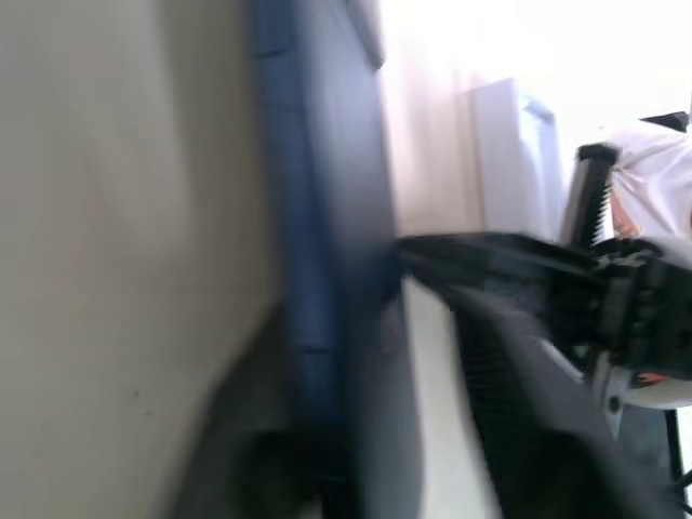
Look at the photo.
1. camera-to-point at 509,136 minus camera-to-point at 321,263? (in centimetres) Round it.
17 centimeters
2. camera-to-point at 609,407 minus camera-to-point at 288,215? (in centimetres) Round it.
8 centimeters
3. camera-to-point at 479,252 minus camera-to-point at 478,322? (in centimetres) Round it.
4 centimeters
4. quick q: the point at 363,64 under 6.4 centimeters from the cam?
no
